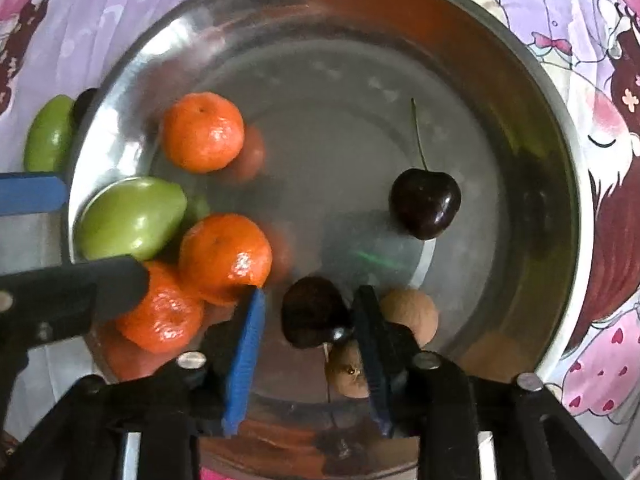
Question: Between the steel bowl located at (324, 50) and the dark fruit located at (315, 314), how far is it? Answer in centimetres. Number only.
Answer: 12.0

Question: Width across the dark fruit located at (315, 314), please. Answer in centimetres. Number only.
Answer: 2.4

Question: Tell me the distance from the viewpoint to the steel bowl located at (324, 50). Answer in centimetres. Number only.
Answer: 15.9

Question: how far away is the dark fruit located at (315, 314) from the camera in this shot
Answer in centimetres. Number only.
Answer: 12.2

